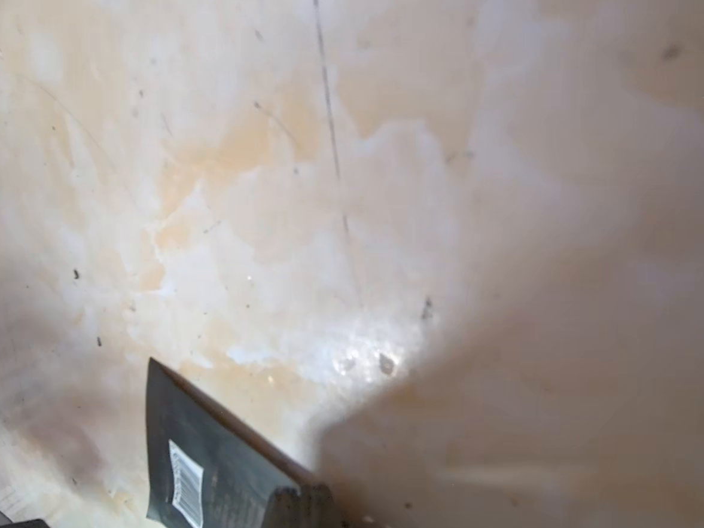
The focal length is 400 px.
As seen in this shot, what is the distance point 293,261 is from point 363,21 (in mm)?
42

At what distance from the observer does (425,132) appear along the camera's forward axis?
67mm

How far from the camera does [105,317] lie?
0.433 ft

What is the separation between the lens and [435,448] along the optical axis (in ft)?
0.270

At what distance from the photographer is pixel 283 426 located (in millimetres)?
102

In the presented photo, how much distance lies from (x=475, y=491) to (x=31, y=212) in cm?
16.6

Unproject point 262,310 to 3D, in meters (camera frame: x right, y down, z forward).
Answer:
(-0.022, 0.011, 0.095)

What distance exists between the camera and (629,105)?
56mm

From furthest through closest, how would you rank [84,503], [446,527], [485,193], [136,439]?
1. [84,503]
2. [136,439]
3. [446,527]
4. [485,193]

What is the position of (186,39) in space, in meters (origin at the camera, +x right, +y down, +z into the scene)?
(-0.035, -0.044, 0.083)

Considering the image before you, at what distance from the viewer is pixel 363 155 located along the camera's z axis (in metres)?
0.073

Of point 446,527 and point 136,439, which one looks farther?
point 136,439

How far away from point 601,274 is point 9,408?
316mm

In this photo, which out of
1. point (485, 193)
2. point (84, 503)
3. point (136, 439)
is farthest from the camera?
point (84, 503)

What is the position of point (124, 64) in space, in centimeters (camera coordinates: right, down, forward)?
(-5.6, -4.5, 9.4)

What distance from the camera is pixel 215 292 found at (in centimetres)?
10.1

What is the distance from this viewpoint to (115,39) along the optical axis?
93 millimetres

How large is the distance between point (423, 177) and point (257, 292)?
0.046m

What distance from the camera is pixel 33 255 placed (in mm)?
146

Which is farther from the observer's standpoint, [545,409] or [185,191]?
[185,191]

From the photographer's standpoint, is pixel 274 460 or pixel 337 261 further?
pixel 274 460

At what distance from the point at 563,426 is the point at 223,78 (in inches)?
3.39
